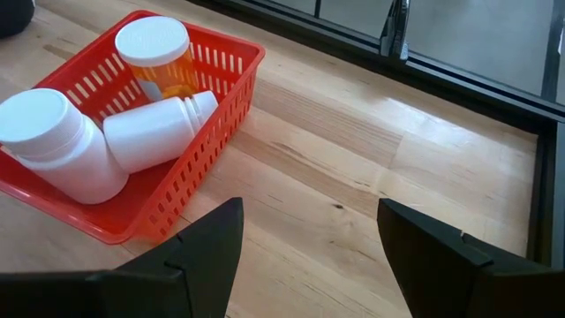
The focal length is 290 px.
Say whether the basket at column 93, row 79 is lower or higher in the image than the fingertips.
Higher
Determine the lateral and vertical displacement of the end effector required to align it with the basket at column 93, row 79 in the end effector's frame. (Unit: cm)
14.6 cm to the left, 3.8 cm up
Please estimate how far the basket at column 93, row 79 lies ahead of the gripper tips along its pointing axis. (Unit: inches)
4.2 in
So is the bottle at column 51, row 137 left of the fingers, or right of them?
Left
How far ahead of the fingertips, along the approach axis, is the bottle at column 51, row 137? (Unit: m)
0.038 m
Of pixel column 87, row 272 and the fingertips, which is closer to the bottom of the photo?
Pixel column 87, row 272
